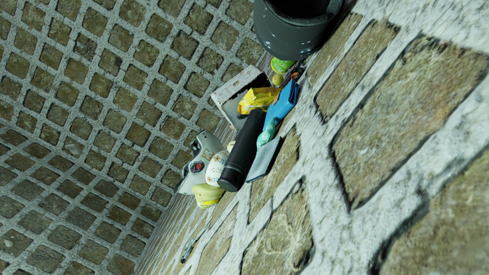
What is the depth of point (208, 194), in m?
1.11
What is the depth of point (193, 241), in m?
1.06
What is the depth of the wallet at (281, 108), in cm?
93.0
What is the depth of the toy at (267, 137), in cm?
90.2
